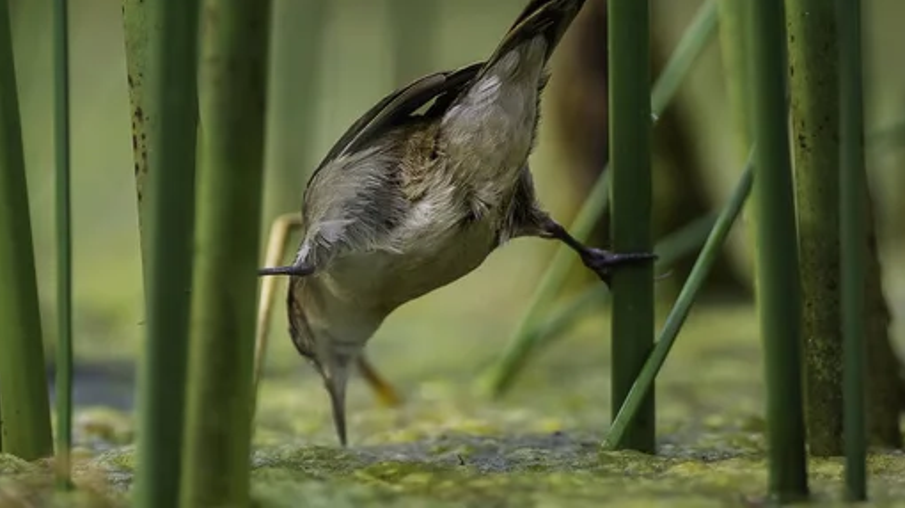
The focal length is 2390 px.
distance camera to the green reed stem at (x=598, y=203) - 0.796 m
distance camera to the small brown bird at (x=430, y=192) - 0.701 m
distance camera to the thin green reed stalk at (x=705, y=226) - 0.812 m
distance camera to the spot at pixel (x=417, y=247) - 0.707 m
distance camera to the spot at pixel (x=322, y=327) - 0.796 m
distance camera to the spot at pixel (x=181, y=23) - 0.484 m
